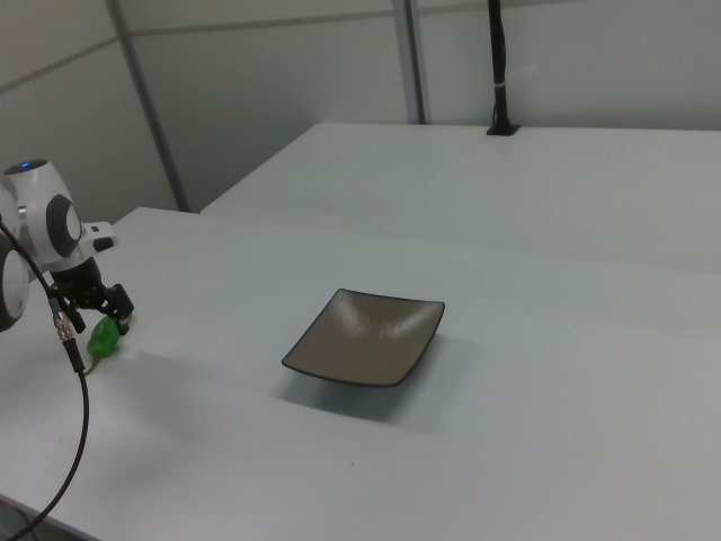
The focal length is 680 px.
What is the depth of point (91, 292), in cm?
120.7
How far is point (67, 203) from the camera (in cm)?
106.7
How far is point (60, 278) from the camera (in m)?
1.164
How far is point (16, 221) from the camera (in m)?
0.815
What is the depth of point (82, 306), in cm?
123.4
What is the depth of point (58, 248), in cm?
102.8
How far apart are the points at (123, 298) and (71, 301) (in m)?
0.092
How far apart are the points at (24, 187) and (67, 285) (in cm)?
20.1
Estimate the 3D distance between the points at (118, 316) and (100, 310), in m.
0.032
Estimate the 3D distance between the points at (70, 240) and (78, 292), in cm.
16.7
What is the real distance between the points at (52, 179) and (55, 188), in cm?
1.5
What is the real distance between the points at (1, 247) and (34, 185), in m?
0.422
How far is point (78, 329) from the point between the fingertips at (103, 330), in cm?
4.6
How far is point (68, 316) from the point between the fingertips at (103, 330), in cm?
6.7
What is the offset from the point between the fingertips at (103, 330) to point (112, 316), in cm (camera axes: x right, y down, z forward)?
3.5, -3.1, -4.9
